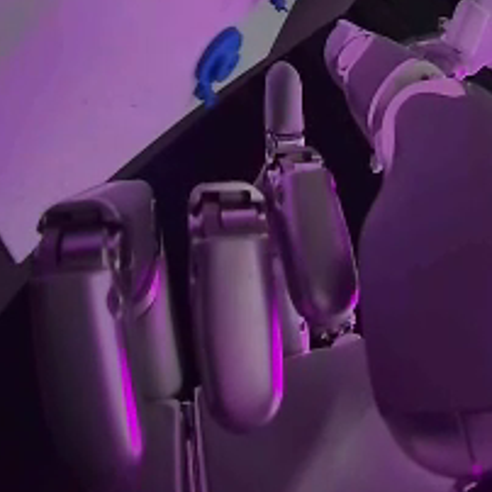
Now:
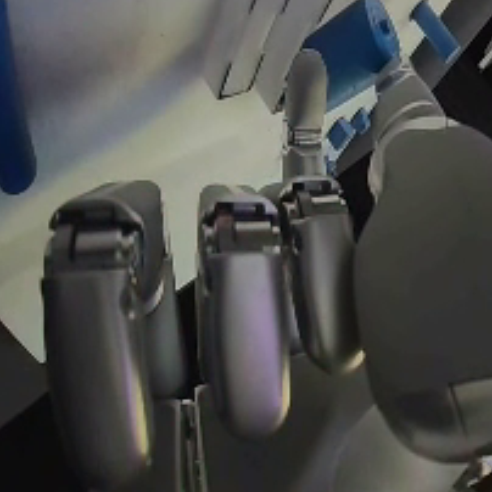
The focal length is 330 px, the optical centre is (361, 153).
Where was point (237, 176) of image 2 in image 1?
out of view
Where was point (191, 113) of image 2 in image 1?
out of view
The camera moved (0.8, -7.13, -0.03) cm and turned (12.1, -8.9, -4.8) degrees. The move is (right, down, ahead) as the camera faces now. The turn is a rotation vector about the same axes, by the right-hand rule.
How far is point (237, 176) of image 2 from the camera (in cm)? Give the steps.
Match in image 1: out of view, so can't triangulate
Depth by eye ≈ 23.7 cm
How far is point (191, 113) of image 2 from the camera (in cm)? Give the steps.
Match in image 1: out of view, so can't triangulate
Depth by eye ≈ 14.5 cm
